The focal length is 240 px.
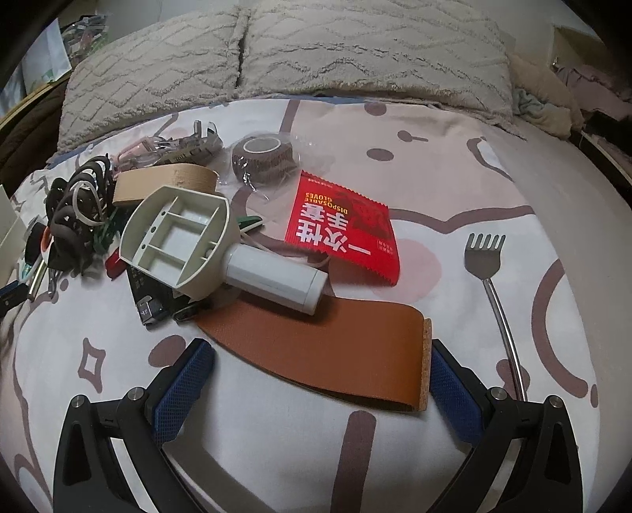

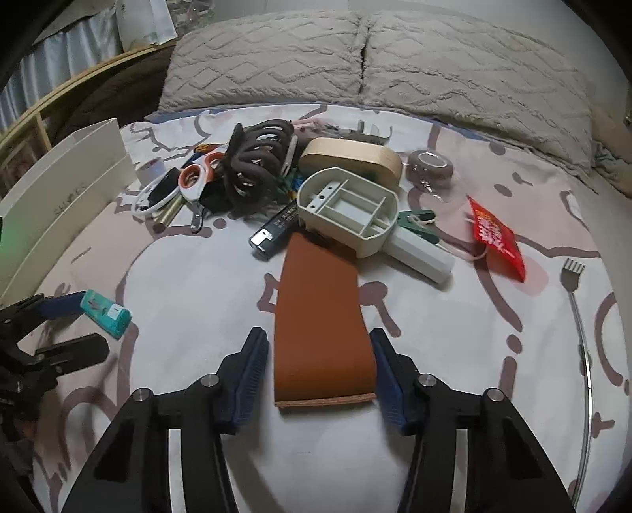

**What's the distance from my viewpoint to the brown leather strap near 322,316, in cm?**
It's 11.3 cm away.

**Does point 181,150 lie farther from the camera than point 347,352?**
yes

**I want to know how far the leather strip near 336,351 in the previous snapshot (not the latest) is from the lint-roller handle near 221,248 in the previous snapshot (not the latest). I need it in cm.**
Close to 6.1 cm.

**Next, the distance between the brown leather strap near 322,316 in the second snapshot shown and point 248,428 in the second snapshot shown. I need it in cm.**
I'd say 6.5 cm.

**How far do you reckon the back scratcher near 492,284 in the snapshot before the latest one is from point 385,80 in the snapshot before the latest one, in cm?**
I'd say 44.7 cm.

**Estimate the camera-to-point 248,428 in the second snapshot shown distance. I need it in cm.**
9.2 cm.

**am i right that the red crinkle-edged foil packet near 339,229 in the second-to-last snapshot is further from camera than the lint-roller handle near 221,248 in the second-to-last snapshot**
yes

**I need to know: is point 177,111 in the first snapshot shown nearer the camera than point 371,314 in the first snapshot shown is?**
no

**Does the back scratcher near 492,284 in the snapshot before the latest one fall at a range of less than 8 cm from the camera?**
no

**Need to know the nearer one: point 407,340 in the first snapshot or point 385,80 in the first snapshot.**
It's point 407,340 in the first snapshot.

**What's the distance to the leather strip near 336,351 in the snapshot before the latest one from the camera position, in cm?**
Maybe 9.1 cm.

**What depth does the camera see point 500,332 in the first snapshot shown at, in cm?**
Point 500,332 in the first snapshot shown sits about 9.3 cm away.

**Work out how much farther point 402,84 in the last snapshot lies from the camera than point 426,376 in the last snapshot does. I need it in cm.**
by 32.4 cm

